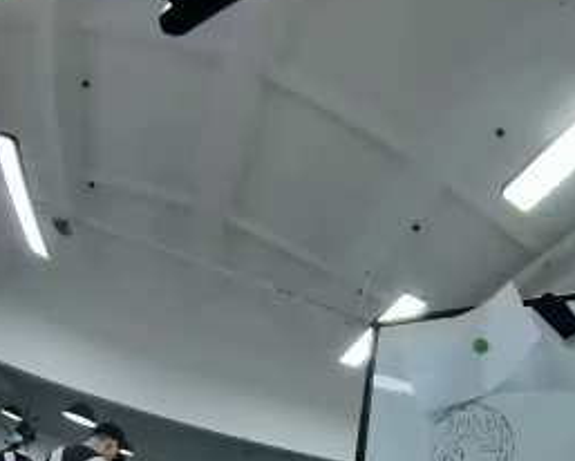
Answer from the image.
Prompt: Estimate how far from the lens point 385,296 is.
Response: Approximately 346.1 centimeters.

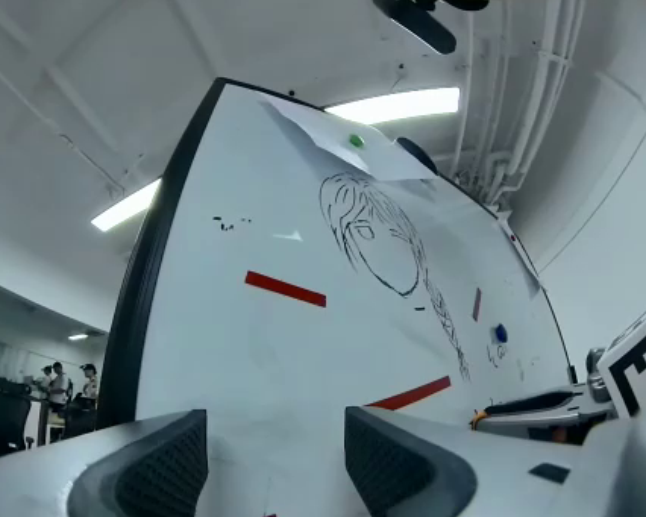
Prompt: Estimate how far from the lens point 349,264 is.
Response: Approximately 21.1 centimeters.

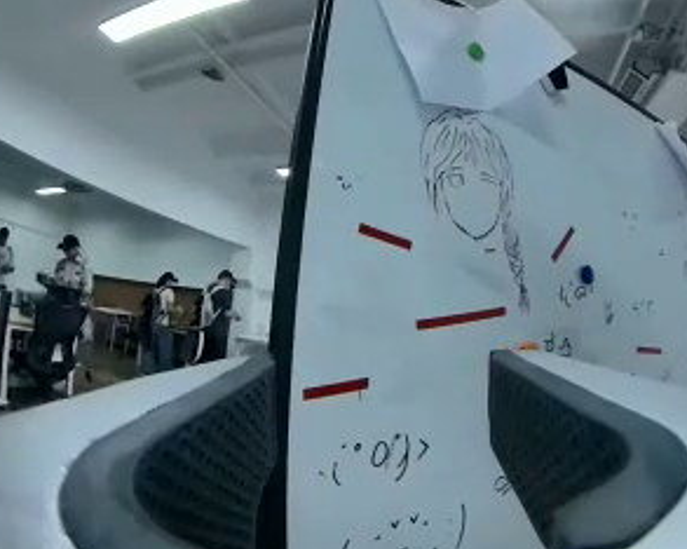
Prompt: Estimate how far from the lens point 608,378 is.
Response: Approximately 6.9 centimeters.

